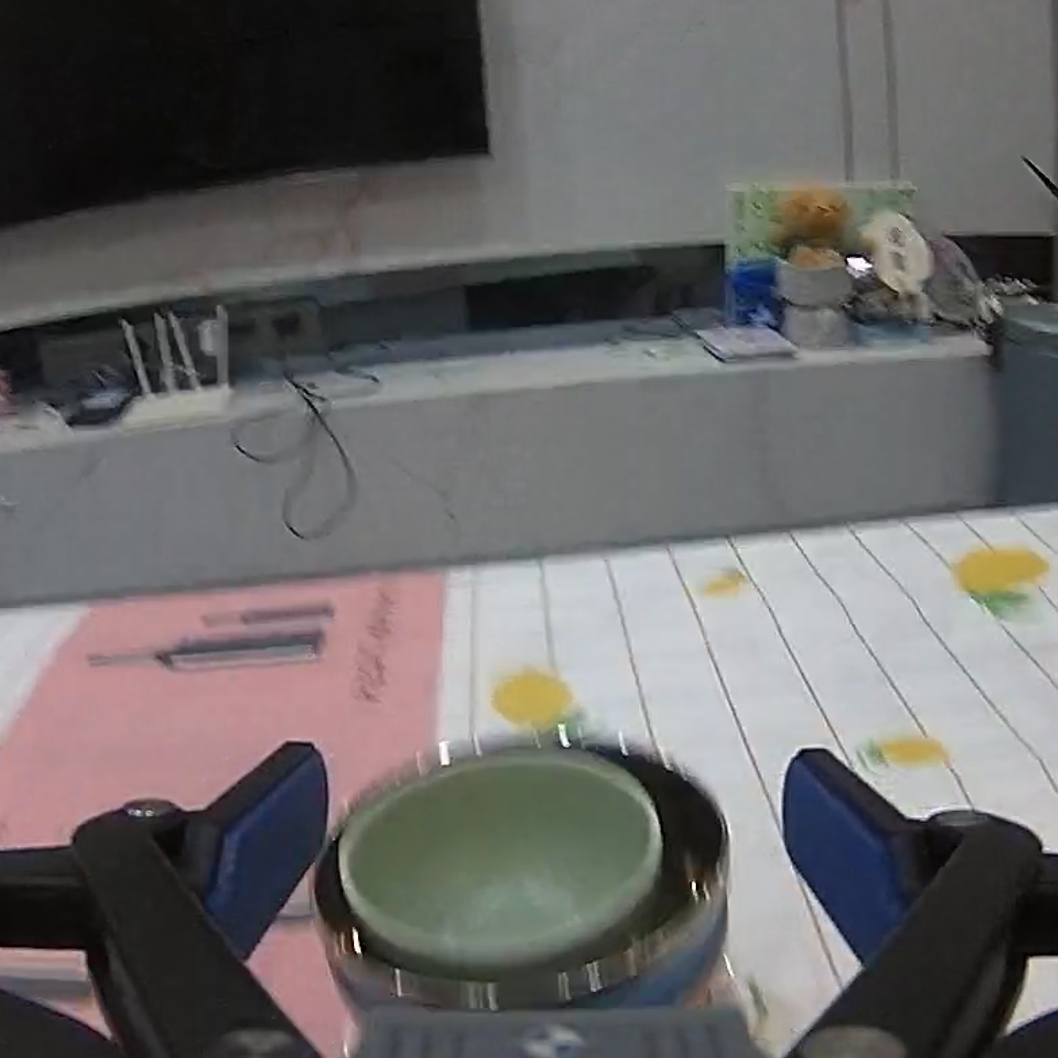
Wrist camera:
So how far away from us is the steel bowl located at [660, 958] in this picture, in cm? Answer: That's 25.6 cm.
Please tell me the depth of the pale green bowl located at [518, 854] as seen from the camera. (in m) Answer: 0.312 m.
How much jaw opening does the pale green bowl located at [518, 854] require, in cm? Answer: I'd put it at 9.6 cm.
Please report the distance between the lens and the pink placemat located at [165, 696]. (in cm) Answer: It's 62.6 cm away.
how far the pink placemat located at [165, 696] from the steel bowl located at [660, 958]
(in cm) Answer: Just about 46.7 cm.
